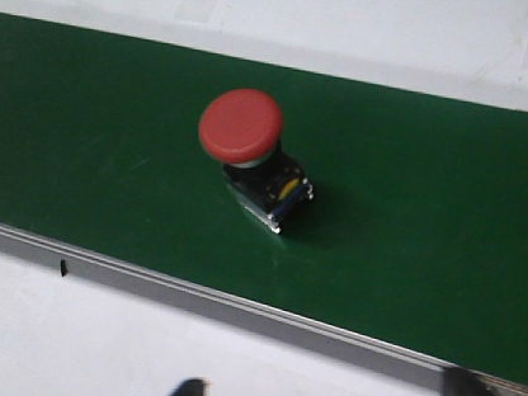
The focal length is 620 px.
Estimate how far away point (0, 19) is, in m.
0.437
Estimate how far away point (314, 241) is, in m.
0.325
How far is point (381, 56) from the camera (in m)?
0.457
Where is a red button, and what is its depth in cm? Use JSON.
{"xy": [240, 125], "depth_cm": 28.2}
